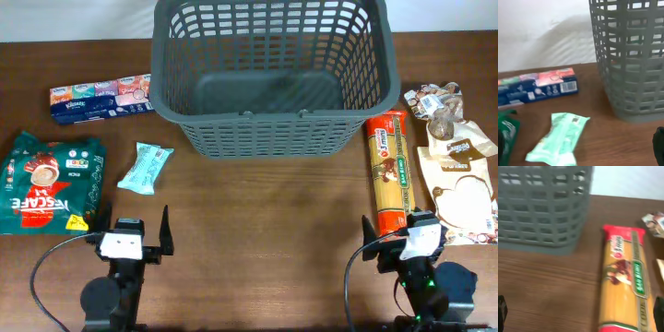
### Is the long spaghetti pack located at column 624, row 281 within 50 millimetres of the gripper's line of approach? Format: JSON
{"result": false}

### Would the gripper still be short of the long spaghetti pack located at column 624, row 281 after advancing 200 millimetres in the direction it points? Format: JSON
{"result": false}

